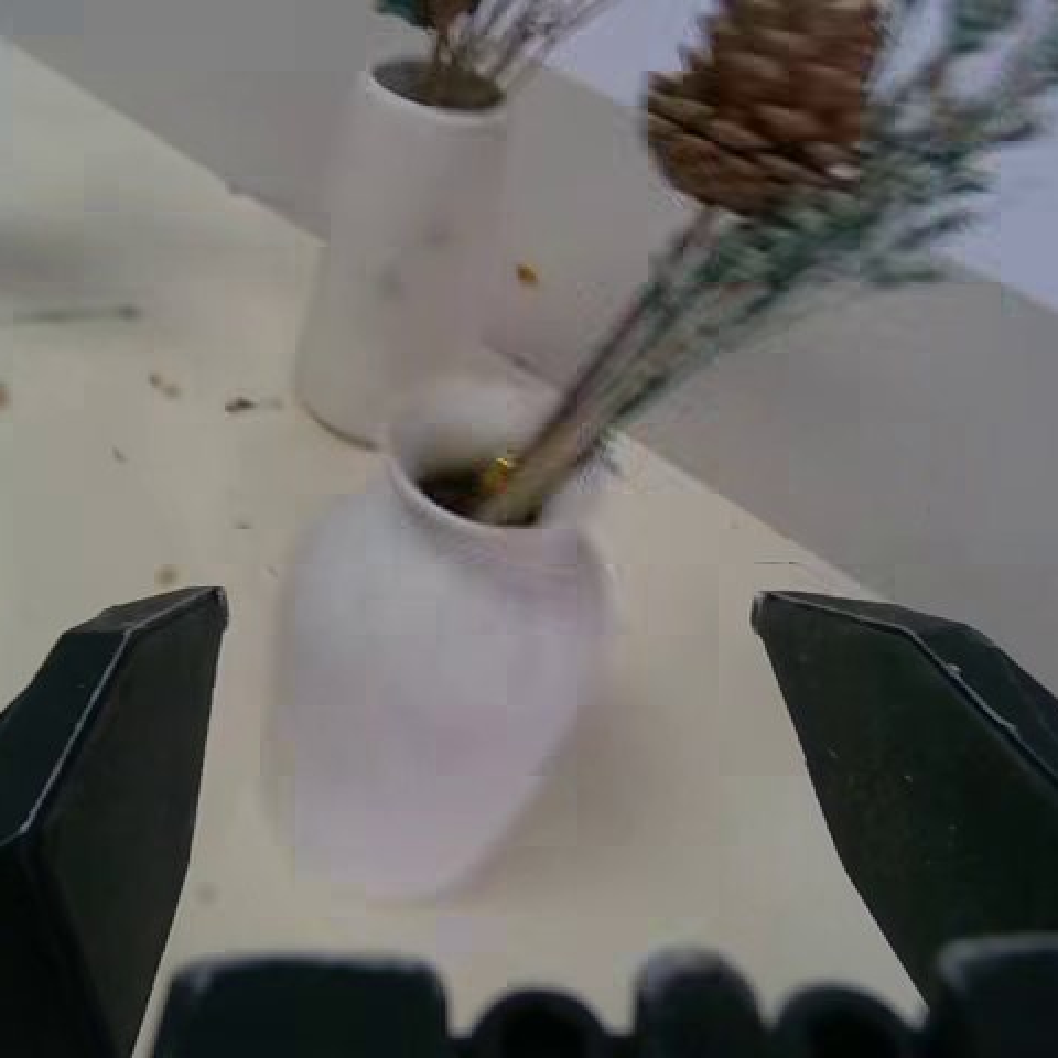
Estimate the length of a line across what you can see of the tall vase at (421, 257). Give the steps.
Physical span: about 6.4 cm
Opposite edges: (329, 240), (492, 271)
Apparent span = sqrt((492 - 329)^2 + (271 - 240)^2) = 166 px
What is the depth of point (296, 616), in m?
0.195
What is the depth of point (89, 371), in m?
0.377
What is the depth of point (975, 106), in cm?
13.4
